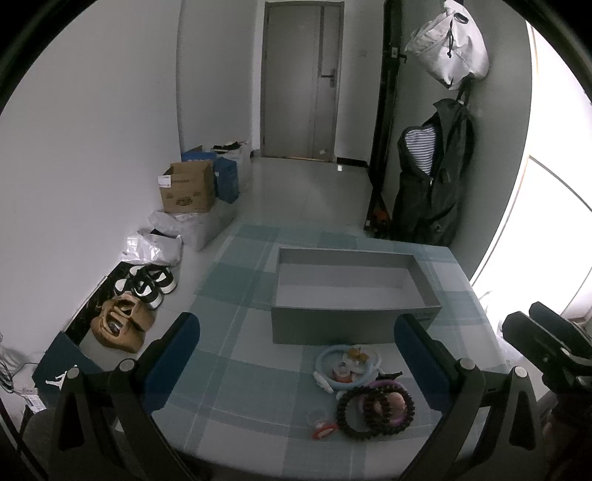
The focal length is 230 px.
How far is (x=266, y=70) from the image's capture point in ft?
6.181

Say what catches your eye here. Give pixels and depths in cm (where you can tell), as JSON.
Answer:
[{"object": "cardboard box", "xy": [186, 189], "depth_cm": 99.9}, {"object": "purple band", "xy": [377, 383]}, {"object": "pale blue ring", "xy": [348, 367]}, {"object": "grey box", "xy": [355, 295], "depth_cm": 29.7}, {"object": "dark coat", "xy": [433, 178], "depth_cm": 48.7}, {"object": "door", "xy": [299, 77], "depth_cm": 190.2}]

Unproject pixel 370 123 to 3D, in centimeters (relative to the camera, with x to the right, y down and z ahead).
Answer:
(80.1, -137.2, 206.0)

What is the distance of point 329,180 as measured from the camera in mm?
1924

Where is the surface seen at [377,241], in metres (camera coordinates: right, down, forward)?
(0.157, -0.021, 0.416)

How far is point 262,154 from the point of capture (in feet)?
8.175

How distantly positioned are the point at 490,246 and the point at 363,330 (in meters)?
0.415

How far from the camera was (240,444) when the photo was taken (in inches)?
5.58

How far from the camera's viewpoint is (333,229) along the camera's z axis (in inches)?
49.16

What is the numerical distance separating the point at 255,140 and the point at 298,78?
0.875 meters

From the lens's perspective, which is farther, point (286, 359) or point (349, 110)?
point (349, 110)

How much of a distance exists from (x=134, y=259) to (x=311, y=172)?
1.719m

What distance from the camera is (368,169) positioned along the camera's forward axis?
2.274 metres

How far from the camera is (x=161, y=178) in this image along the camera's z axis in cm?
93.9

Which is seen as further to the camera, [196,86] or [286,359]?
[196,86]

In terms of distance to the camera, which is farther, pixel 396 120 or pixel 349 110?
pixel 349 110

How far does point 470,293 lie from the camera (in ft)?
0.978

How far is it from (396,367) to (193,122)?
1609 millimetres
